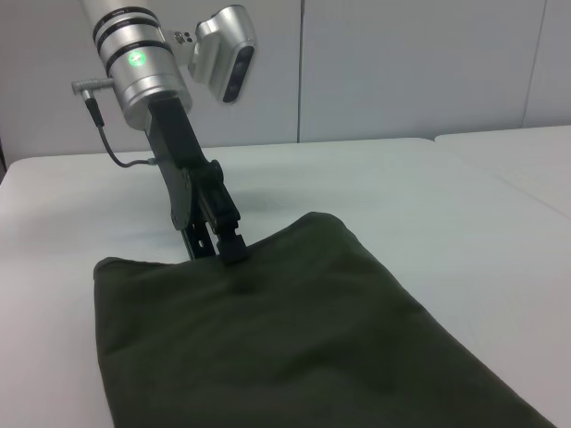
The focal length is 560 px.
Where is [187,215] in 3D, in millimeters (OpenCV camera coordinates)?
(-79, 1, 453)

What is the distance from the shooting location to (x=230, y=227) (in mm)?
426

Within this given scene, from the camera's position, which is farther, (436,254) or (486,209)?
(486,209)

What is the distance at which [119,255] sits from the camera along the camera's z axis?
0.510m

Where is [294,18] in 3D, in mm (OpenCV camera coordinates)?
(13, -268, 769)

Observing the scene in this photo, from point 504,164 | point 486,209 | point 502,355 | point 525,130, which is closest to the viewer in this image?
point 502,355

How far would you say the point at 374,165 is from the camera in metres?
0.754

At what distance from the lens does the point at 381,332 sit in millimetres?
393

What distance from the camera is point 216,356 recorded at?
36.9cm

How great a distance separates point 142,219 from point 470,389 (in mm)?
367

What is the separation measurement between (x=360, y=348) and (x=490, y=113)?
662mm

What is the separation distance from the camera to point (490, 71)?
885 millimetres

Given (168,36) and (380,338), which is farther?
(168,36)

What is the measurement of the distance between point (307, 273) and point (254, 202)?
178 mm

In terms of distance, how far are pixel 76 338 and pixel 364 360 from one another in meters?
0.199

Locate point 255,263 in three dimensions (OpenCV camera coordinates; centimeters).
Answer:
(-2.5, 4.3, 47.7)

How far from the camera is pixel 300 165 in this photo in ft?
2.458

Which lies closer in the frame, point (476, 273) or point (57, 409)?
point (57, 409)

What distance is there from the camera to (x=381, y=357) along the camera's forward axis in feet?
1.214

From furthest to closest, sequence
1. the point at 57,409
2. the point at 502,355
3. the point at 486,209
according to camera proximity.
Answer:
the point at 486,209, the point at 502,355, the point at 57,409

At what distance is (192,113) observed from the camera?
2.586 ft

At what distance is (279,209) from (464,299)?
233 mm

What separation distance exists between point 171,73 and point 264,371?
254 millimetres
